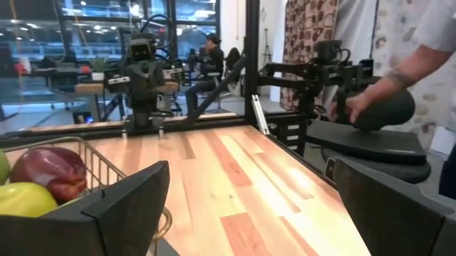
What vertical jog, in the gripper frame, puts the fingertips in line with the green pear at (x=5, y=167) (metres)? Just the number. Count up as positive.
-0.079
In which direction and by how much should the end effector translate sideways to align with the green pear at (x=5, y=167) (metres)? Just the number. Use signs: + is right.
-0.278
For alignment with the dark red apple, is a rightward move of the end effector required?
no
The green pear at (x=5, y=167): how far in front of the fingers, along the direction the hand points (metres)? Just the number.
0.143
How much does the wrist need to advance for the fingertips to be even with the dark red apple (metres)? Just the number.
0.147
